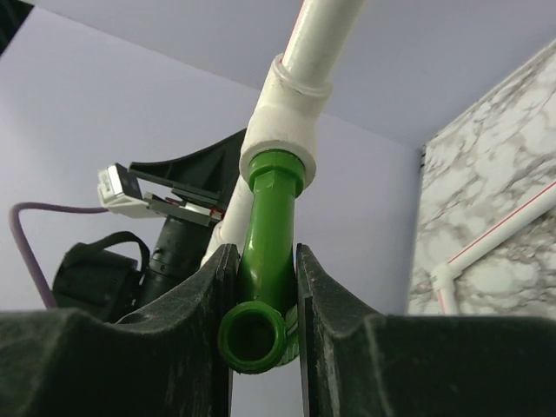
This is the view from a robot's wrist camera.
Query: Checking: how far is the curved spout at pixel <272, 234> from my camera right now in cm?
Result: 13.3 cm.
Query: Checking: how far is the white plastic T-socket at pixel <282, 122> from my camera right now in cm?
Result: 15.7 cm.
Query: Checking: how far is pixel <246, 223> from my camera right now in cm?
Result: 24.9 cm.
